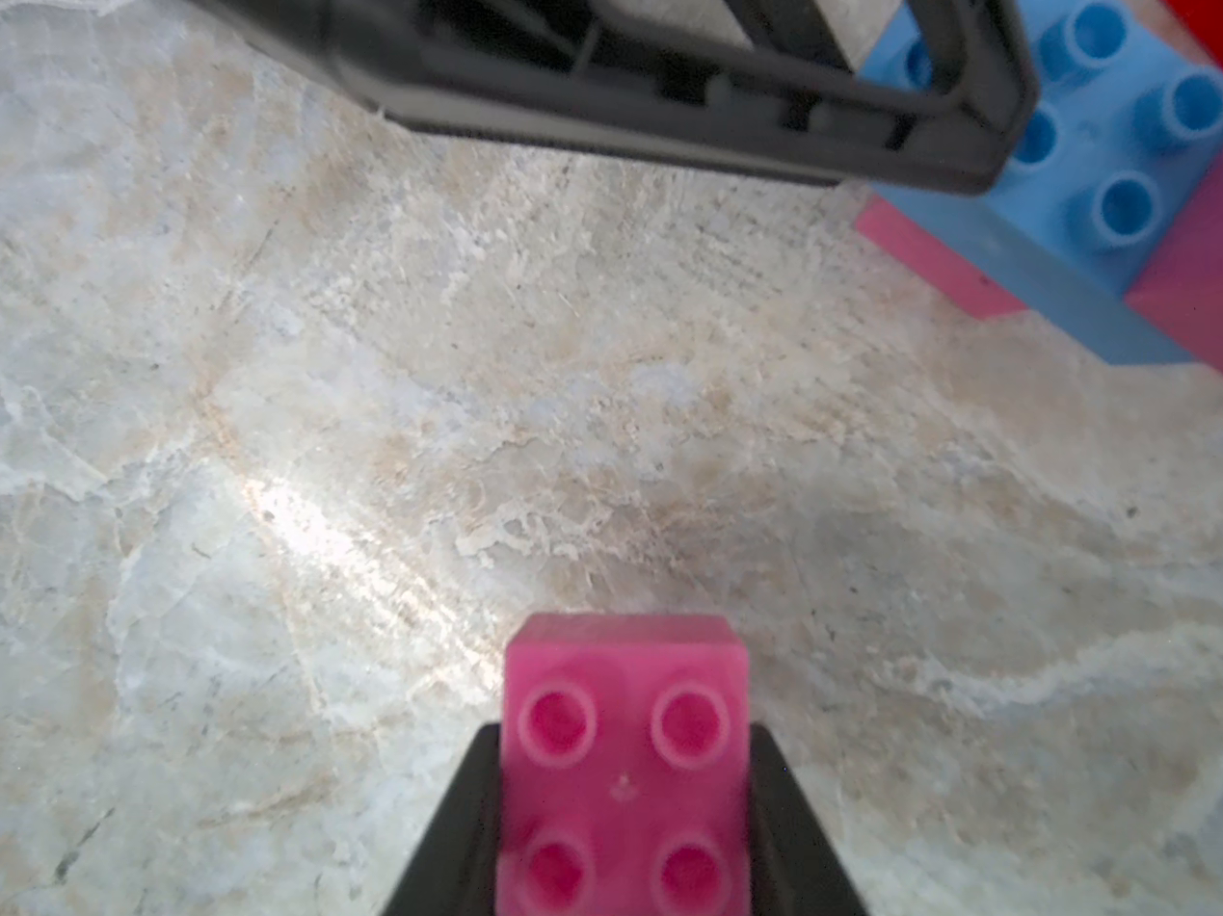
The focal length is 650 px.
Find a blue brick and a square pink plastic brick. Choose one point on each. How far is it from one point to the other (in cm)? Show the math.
Blue brick: pixel (1133, 122), depth ≈ 9.2 cm
Square pink plastic brick: pixel (625, 705), depth ≈ 8.6 cm
Offset across the image ≈ 10.3 cm
Depth offset = 9.2 - 8.6 = 0.6 cm
Distance = √(offset across the image² + depth offset²) = √(10.3² + 0.6²) = 10.3 cm
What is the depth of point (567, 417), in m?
0.136
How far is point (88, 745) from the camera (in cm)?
14.0
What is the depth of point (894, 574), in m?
0.132
